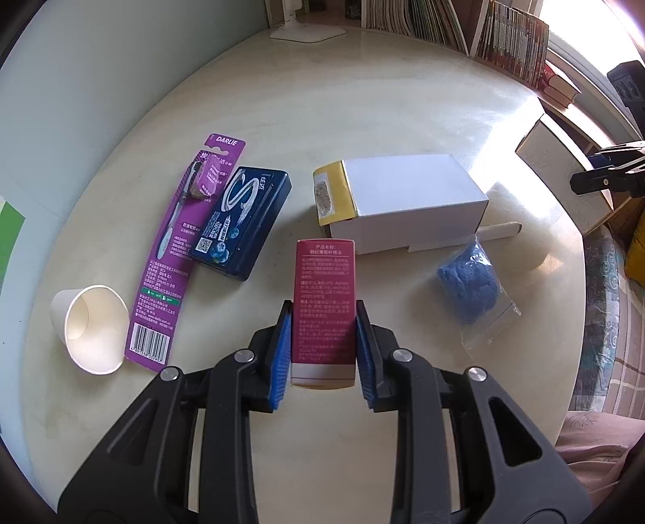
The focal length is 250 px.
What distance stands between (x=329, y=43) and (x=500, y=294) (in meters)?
0.506

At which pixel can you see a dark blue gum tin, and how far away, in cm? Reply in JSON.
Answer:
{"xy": [242, 226], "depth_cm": 17.3}

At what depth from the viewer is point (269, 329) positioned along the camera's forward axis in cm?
9.7

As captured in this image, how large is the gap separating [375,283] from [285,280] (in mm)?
65

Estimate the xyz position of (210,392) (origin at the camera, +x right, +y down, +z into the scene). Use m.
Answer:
(-0.033, 0.041, 0.058)

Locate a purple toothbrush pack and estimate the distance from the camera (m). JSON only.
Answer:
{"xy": [182, 250], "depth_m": 0.181}

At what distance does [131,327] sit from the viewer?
0.150 metres

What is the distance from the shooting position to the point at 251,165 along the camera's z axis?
0.226 m

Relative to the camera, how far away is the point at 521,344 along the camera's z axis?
14.3cm

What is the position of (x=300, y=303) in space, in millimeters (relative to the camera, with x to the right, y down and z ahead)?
(-10, 22, 108)

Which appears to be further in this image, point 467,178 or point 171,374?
point 467,178

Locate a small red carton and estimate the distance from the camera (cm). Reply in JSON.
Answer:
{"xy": [325, 298], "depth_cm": 10.8}

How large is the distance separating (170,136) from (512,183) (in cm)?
42.7

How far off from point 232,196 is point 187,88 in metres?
0.334

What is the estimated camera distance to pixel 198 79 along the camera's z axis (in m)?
0.338

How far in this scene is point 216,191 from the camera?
20.5 centimetres

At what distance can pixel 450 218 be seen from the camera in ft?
0.500

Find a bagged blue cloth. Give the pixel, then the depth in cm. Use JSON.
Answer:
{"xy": [470, 282], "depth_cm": 14.5}

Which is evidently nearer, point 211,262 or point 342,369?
point 342,369

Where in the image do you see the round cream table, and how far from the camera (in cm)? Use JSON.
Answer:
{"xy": [363, 105], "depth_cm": 25.8}

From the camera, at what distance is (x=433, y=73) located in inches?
11.83

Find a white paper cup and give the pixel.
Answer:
(91,329)

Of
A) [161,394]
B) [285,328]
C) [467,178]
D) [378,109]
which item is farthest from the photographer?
[378,109]
